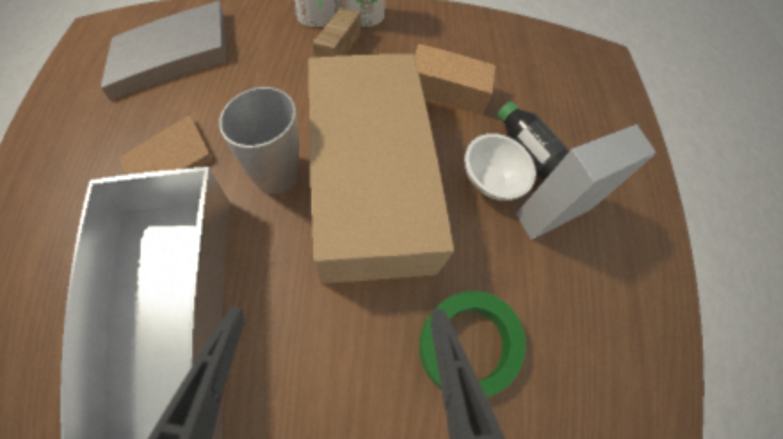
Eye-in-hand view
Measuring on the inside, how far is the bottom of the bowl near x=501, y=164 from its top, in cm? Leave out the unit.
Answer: 3.3
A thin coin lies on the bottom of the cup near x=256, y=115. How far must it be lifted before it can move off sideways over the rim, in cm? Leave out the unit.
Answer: 10.9
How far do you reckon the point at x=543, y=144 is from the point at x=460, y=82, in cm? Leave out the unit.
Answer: 13.3
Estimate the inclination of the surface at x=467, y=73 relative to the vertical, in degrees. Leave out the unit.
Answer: 90
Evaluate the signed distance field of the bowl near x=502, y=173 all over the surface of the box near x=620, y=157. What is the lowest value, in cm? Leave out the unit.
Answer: 0.9
